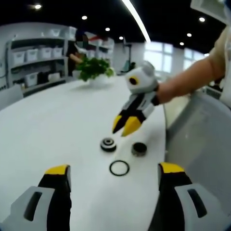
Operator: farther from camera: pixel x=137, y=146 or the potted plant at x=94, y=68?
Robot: the potted plant at x=94, y=68
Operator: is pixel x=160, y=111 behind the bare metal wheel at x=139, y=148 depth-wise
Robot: yes
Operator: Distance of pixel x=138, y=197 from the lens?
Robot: approximately 151mm
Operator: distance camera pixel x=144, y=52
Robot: approximately 4159mm
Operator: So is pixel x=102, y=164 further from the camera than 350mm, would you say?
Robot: no
